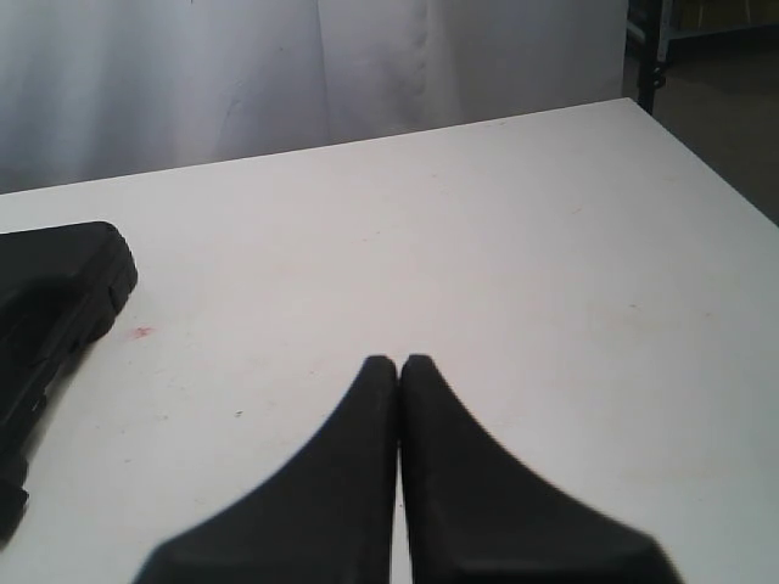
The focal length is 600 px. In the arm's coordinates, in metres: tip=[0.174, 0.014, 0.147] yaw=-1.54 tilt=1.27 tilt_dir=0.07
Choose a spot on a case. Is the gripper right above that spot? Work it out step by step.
Case: pixel (55, 293)
Spot straight below the gripper: below the image
Gap right in the image: about -0.246 m
Gap up in the image: about 0.244 m
Image right, in the arm's axes = (cos(yaw), sin(yaw)) = (cos(-1.54), sin(-1.54)) = (0.031, -1.000)
Image up, in the arm's axes = (-sin(yaw), cos(yaw)) = (1.000, 0.031)
Move = gap right * image right + gap up * image up = -0.246 * (0.031, -1.000) + 0.244 * (1.000, 0.031) = (0.236, 0.254) m
Target = tip + move = (0.174, 0.014) + (0.236, 0.254) = (0.410, 0.268) m
Length of the move = sqrt(0.236^2 + 0.254^2) = 0.347 m
Lined up (within 0.02 m)? 0.347 >= 0.02, so no
